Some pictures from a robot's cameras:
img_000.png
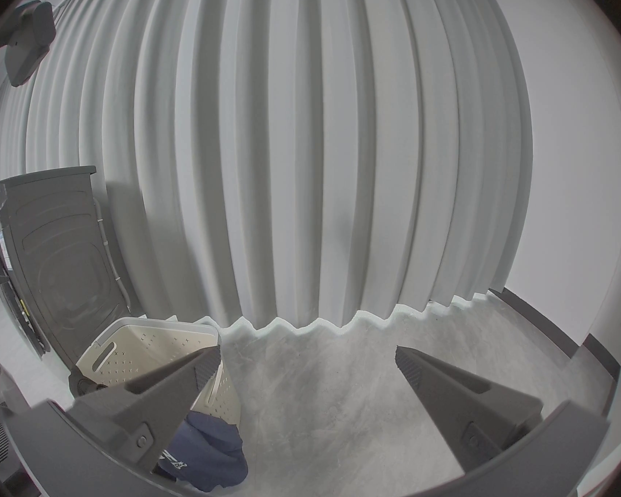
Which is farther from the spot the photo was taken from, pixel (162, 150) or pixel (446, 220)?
pixel (446, 220)
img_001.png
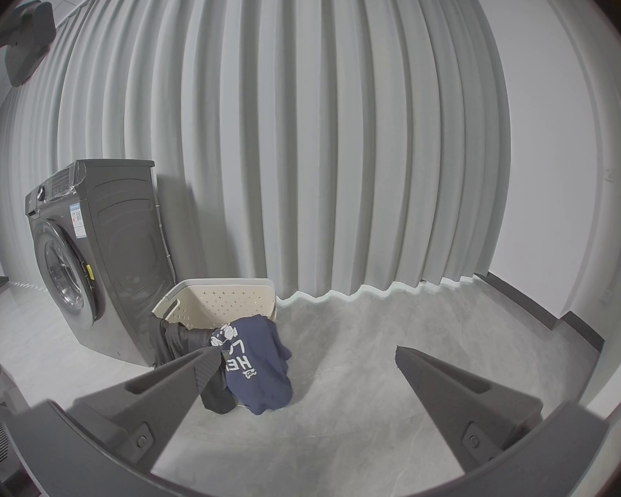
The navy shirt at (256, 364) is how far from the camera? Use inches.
roughly 16.2 inches
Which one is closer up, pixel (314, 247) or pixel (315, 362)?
pixel (315, 362)
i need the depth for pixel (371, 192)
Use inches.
roughly 38.6 inches
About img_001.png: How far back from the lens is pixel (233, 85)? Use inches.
roughly 27.0 inches
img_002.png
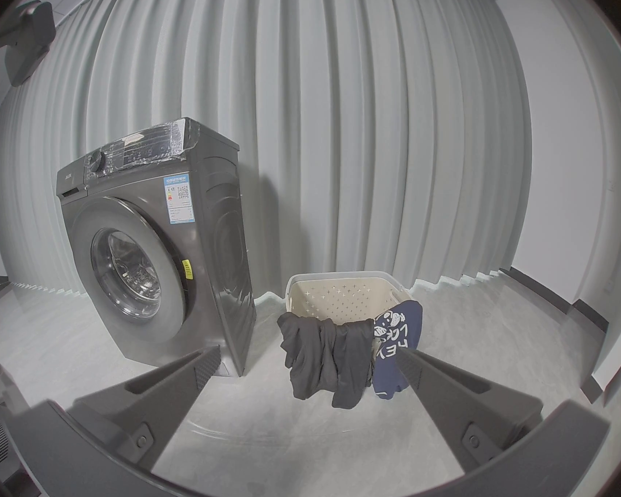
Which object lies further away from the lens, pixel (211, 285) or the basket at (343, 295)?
the basket at (343, 295)
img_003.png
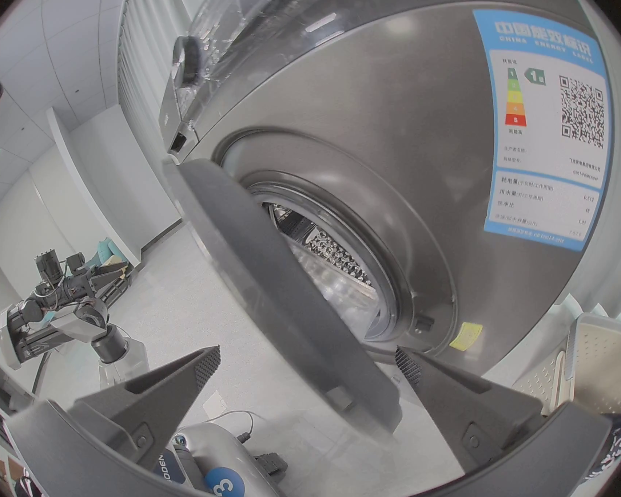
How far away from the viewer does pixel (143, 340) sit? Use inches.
roughly 39.2 inches
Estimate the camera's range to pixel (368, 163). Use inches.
roughly 4.2 inches
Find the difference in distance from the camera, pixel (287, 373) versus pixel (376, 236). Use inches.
roughly 18.3 inches
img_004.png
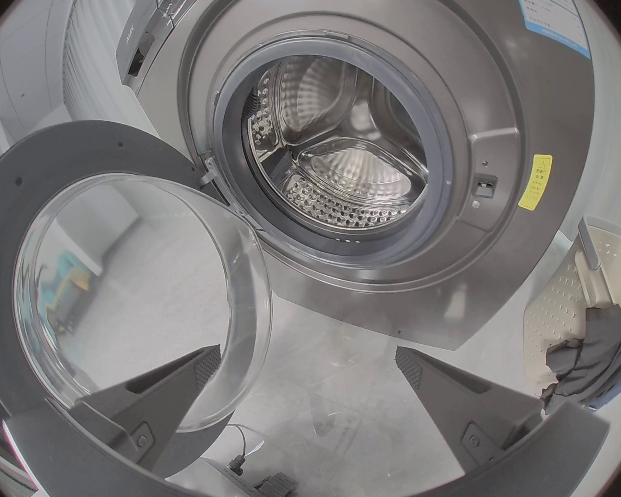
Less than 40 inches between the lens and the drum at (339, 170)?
yes
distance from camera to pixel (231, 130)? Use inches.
roughly 9.0 inches
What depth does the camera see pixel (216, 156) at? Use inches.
roughly 9.8 inches
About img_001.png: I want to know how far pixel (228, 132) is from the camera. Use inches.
roughly 31.0 inches
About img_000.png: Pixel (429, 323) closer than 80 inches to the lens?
yes
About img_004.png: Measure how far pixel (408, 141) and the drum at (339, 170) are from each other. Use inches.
roughly 8.1 inches
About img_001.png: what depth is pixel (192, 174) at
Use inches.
roughly 31.4 inches
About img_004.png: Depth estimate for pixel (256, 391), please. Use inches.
roughly 18.4 inches
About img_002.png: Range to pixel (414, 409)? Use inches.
roughly 18.4 inches
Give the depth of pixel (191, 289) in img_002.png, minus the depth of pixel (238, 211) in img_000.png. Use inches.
-8.6 inches
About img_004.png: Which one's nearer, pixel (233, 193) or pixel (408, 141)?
pixel (233, 193)
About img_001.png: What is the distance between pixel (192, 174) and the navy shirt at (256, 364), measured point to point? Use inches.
roughly 34.4 inches
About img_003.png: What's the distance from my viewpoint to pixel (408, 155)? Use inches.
roughly 3.4 inches
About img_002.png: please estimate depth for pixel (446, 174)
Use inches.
roughly 38.1 inches
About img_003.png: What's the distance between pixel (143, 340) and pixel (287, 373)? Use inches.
roughly 47.4 inches
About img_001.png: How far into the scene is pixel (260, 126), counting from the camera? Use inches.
roughly 32.0 inches
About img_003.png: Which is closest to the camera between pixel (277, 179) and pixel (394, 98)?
pixel (394, 98)
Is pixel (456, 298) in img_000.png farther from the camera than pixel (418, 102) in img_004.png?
yes
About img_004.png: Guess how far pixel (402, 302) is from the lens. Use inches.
roughly 12.0 inches
